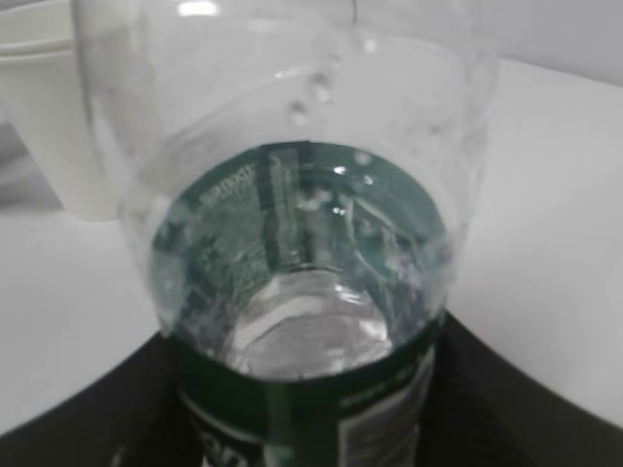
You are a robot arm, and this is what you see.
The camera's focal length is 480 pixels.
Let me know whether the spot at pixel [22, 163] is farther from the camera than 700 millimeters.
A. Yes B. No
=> B. No
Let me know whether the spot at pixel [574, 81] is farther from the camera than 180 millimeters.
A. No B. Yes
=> B. Yes
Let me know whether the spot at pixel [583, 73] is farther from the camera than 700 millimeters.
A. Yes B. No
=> B. No
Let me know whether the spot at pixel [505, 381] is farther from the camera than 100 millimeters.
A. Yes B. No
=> B. No
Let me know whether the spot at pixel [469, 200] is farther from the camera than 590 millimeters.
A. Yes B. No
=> B. No
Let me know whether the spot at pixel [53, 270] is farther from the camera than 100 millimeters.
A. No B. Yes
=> B. Yes
